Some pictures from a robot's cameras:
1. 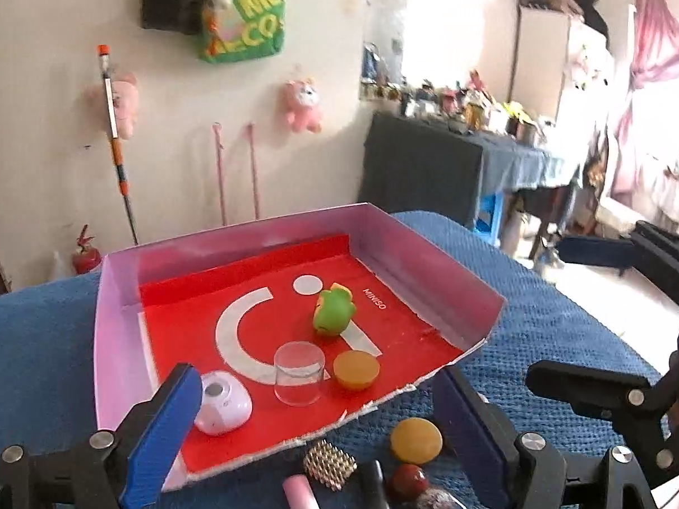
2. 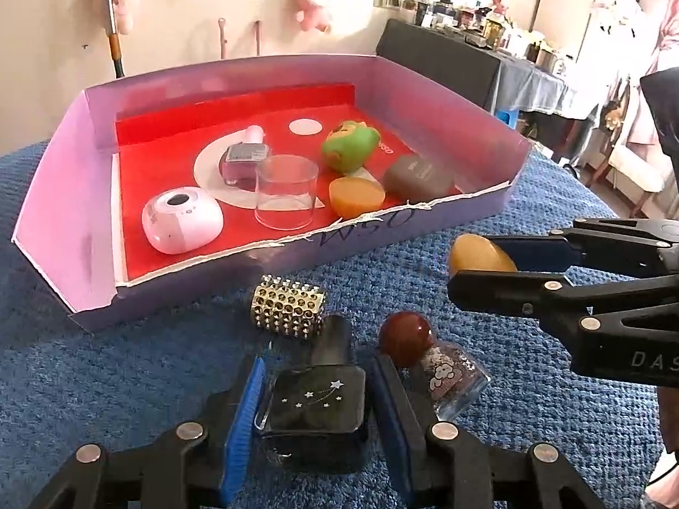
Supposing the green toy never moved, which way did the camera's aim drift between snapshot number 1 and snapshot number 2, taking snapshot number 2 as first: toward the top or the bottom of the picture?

the top

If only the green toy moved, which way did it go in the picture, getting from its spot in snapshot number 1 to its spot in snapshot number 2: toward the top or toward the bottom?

toward the top

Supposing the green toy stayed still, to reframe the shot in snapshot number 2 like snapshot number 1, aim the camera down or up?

up

